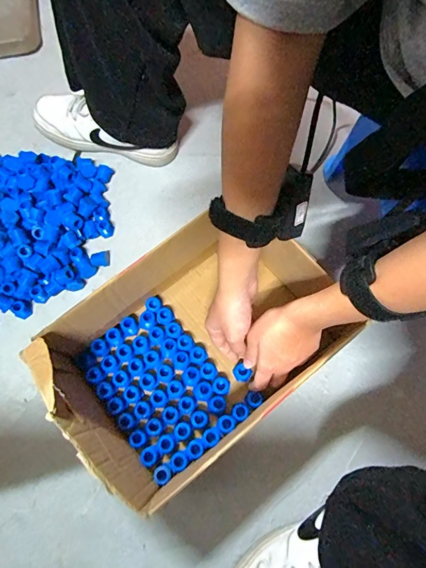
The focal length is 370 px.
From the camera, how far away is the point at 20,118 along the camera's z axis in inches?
25.35

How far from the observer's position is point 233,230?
0.323m

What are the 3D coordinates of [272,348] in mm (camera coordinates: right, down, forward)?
(63, 69, 388)

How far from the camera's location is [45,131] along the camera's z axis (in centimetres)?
59.4

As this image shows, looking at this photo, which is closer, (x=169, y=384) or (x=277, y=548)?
(x=277, y=548)

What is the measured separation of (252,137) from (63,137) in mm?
450

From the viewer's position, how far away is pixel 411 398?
18.82 inches

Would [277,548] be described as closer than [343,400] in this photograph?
Yes

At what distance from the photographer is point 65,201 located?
540mm

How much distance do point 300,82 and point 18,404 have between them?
484 millimetres

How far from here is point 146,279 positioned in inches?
17.85

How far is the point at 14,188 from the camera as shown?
54.5 cm

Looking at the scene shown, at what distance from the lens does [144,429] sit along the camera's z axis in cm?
44.4

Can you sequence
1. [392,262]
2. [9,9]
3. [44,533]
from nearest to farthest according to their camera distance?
[392,262] < [44,533] < [9,9]

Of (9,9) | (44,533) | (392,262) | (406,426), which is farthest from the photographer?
(9,9)

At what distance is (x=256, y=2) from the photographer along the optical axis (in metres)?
0.210

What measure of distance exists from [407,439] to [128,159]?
22.66 inches

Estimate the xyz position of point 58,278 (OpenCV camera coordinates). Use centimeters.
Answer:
(-21.2, -0.8, 50.1)

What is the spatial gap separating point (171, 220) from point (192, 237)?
0.139 metres

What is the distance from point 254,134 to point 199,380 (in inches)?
12.27

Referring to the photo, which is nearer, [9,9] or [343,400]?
[343,400]

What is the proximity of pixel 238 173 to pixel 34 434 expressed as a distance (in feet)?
1.338

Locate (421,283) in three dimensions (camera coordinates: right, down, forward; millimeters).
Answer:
(139, 0, 244)
